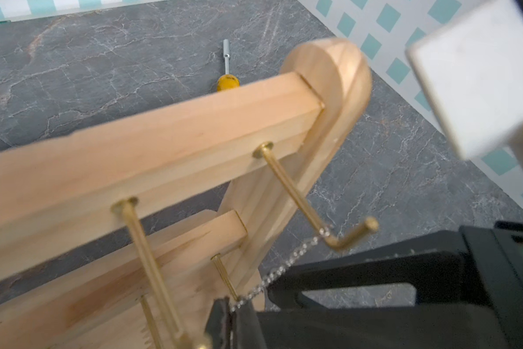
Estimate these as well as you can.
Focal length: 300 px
I want to touch the upper-bar peg located at x=369, y=227. How should I move, in my own frame? (in cm) Leave out the unit. Count right and down and forward as positive.
Answer: (+2.9, -4.7, -1.4)
